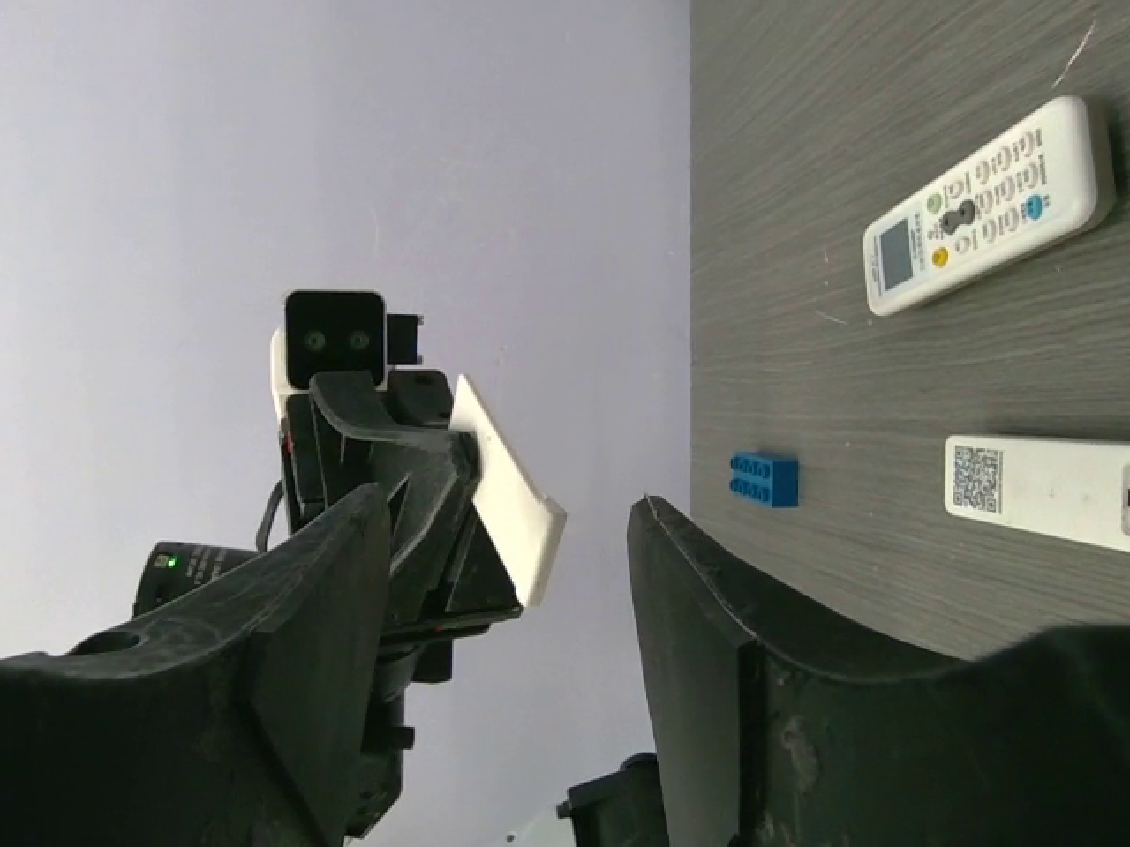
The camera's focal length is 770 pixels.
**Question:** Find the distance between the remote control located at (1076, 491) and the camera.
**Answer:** Its depth is about 26.6 cm.

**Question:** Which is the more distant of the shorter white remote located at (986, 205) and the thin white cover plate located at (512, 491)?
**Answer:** The more distant is the shorter white remote.

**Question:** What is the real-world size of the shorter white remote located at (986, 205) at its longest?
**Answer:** I'd put the shorter white remote located at (986, 205) at 12.6 cm.

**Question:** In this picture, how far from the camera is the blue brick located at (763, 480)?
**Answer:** Approximately 51.9 cm.

